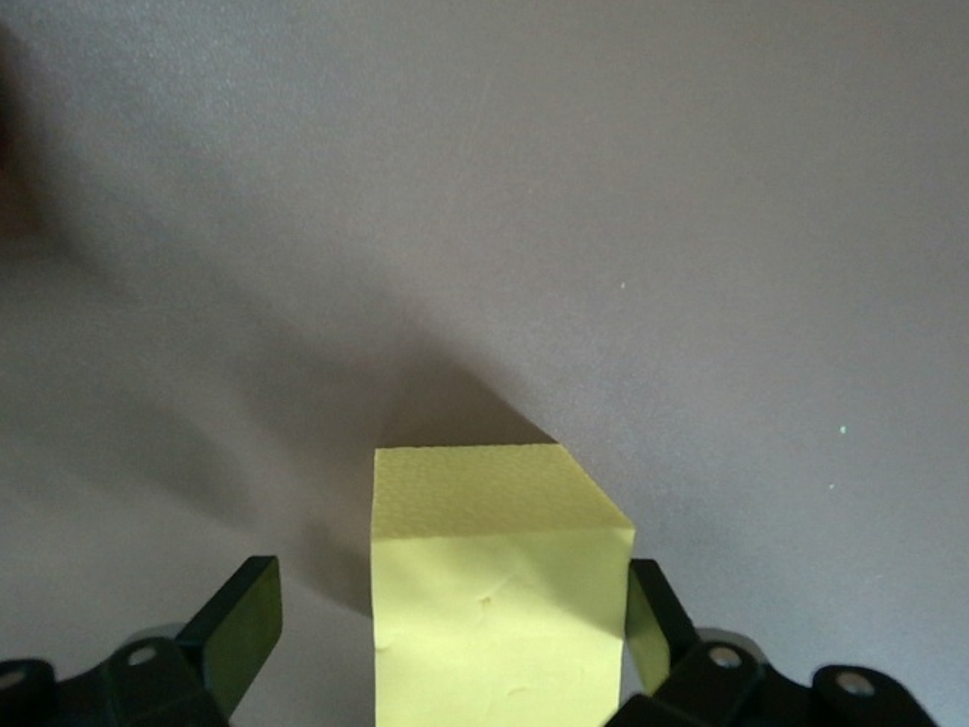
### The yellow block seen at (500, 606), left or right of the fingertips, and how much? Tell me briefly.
Best guess: 0.013 metres right.

